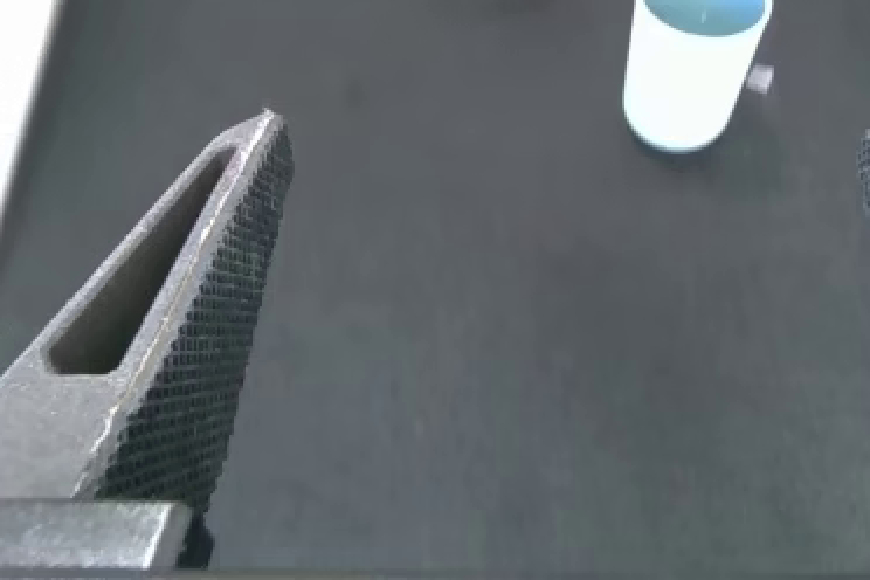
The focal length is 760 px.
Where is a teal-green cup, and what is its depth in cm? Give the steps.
Location: (691, 47)
Endpoints: (633, 28), (746, 73)
Size in the image = √((746 - 633)² + (73 - 28)²) = 122 px
Physical size ≈ 6.5 cm
Distance = focal length · physical size / size in the image = 760 · 6.5 / 122 = 40.5 cm
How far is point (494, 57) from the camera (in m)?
0.517
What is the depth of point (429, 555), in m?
0.333
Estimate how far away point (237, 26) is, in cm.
54.6
